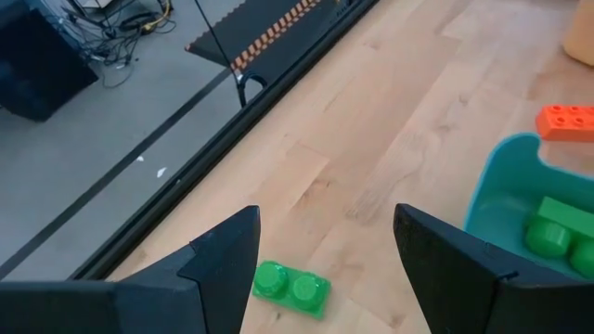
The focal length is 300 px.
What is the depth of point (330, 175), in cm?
32.8
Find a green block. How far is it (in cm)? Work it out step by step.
Location: (290, 288)
Edges: (284, 306), (297, 269)
Apparent size = sqrt((297 - 284)**2 + (306 - 269)**2) = 39 px
True size ~ 3.2 cm
Depth = focal length * true size / apparent size = 300 * 3.2 / 39 = 24.6 cm
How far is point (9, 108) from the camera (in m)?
1.702
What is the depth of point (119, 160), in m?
1.547
